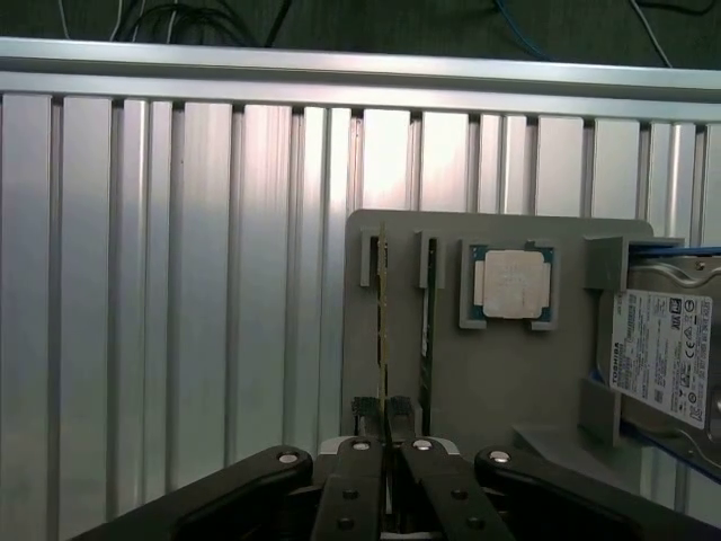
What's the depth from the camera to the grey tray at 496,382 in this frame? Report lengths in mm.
296 millimetres
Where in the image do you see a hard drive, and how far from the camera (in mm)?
664,355, 229 millimetres
